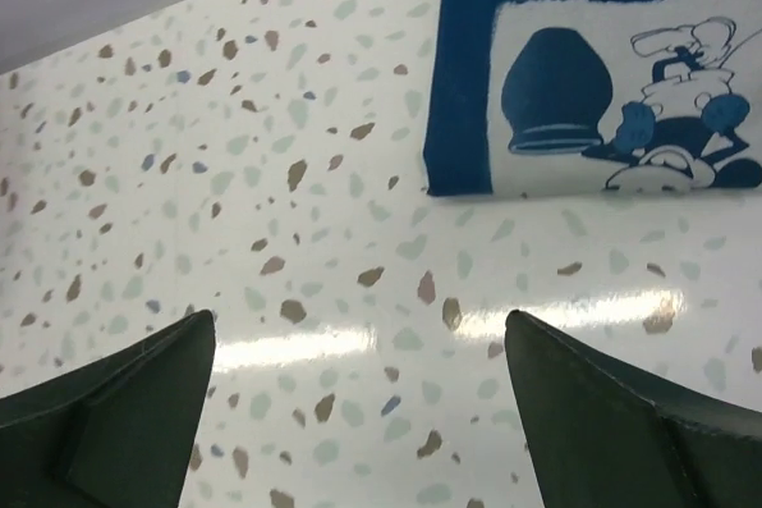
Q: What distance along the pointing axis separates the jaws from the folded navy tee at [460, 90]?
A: 192 mm.
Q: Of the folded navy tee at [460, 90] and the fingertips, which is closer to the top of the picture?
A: The folded navy tee at [460, 90].
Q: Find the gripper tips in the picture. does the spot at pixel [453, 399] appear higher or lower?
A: Lower.
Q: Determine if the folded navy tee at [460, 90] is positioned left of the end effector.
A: No.
